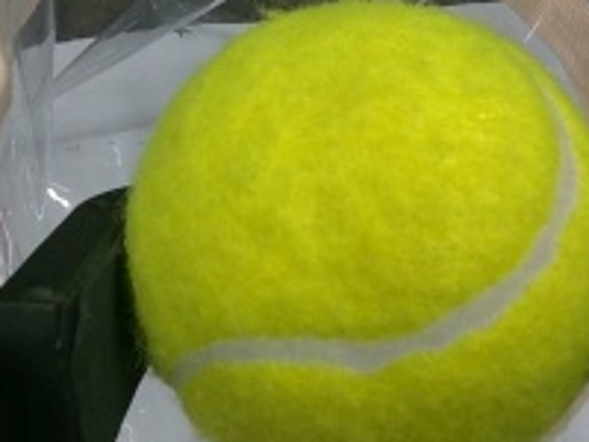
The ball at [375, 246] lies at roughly 0.06 metres from the camera.
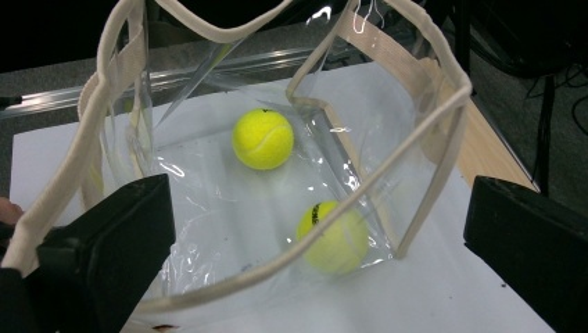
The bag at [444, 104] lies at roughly 0.15 metres from the camera.
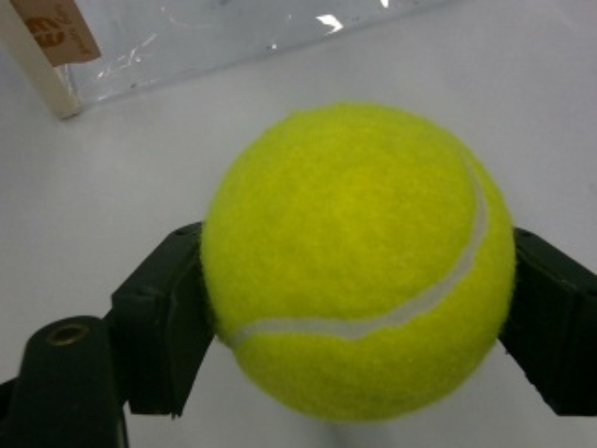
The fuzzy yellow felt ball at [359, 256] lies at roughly 0.06 metres from the camera.
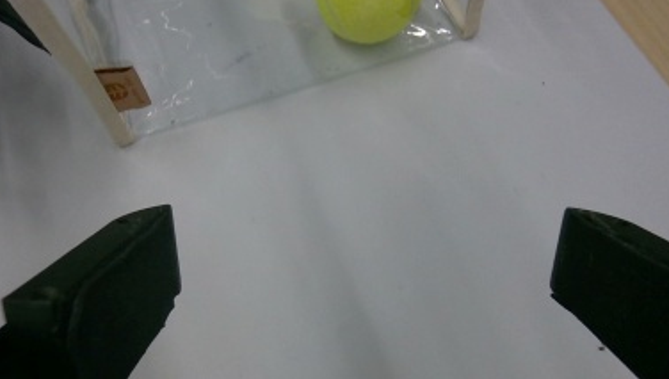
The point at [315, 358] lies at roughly 0.20 metres from the camera.
